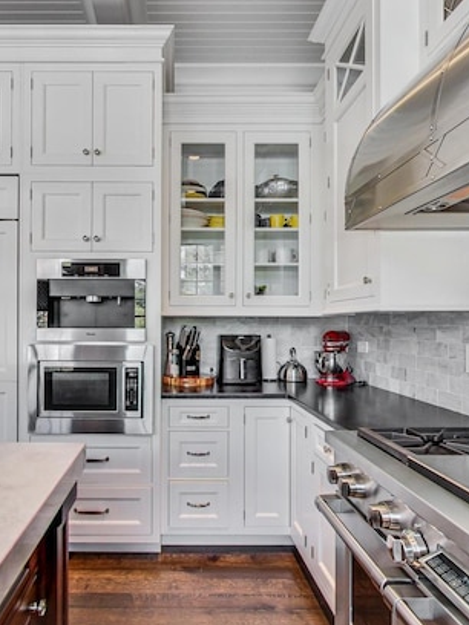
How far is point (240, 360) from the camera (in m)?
3.04
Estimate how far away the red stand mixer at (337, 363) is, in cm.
291.4
